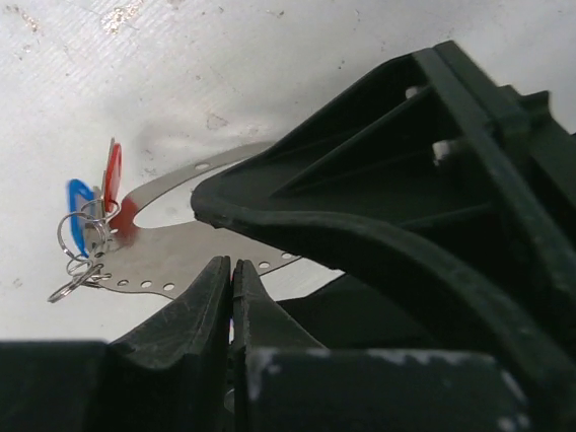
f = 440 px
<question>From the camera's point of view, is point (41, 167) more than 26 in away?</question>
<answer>No</answer>
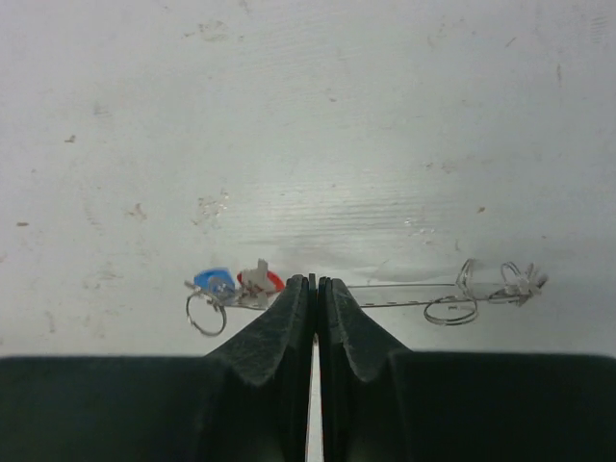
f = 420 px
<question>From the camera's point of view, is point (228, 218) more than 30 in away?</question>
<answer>No</answer>
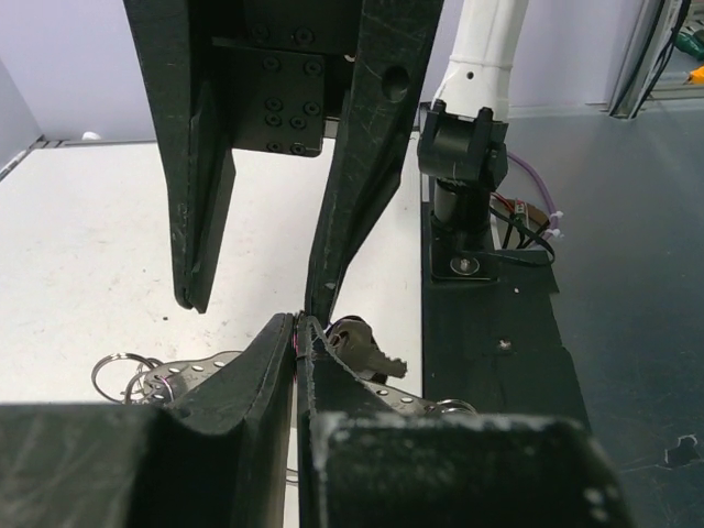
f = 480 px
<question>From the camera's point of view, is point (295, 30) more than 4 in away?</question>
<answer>Yes</answer>
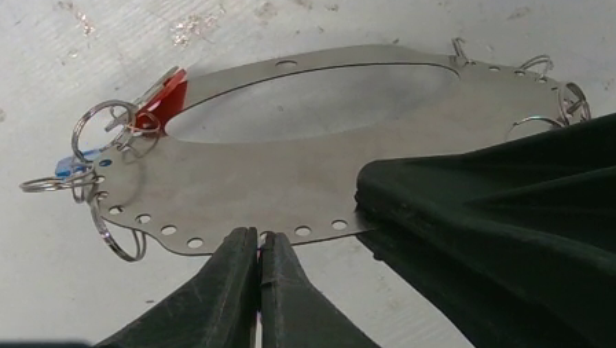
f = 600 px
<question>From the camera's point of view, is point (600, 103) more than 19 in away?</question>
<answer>No</answer>
